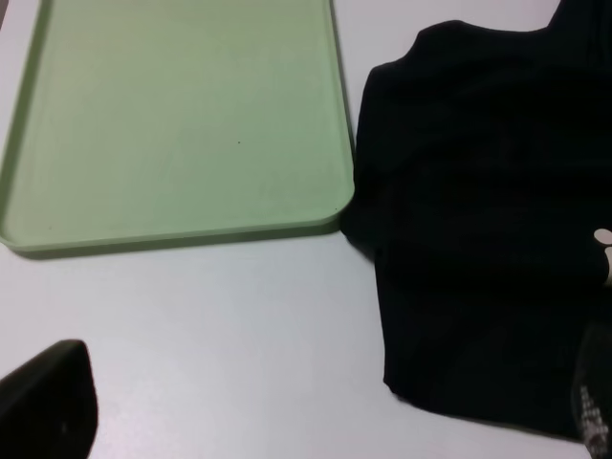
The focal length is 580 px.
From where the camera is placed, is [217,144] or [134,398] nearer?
[134,398]

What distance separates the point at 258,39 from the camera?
1.687 feet

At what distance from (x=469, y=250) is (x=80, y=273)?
0.26 metres

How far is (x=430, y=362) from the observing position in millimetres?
354

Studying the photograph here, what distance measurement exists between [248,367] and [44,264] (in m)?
0.17

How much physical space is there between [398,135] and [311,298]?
0.15m

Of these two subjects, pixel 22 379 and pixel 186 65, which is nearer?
pixel 22 379

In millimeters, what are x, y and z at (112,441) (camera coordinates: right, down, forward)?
(-112, 126, 343)

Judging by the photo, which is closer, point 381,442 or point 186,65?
point 381,442

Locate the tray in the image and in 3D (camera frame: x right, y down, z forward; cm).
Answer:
(182, 115), at (-9.9, -9.0, 47.2)

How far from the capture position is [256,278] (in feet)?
1.29

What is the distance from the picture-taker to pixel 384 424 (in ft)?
1.12

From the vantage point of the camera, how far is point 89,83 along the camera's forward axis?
0.49 metres

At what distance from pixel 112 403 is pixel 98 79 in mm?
278

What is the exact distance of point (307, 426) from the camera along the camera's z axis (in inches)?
13.48

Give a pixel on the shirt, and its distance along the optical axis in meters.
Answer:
(479,220), 0.392 meters

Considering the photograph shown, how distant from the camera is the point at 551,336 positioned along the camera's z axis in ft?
1.19

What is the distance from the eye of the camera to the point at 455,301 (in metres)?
0.37

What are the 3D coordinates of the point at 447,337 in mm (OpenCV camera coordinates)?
(88, 69, 362)
